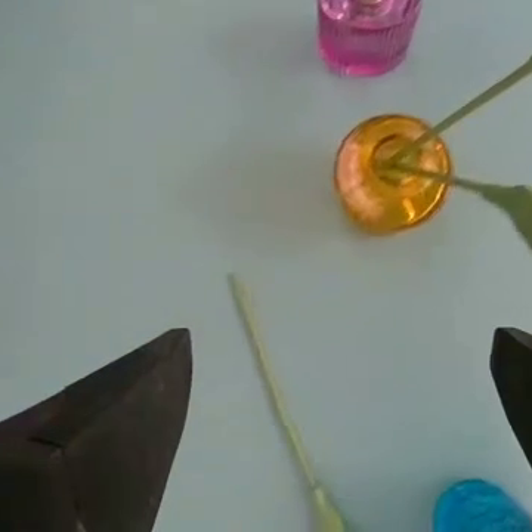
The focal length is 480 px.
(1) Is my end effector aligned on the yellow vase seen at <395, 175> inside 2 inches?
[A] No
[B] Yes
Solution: [B] Yes
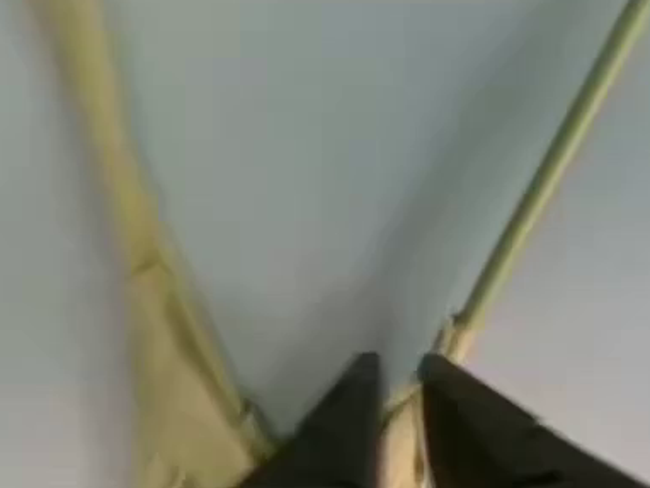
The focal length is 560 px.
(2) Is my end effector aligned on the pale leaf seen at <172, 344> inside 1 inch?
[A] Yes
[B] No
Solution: [B] No
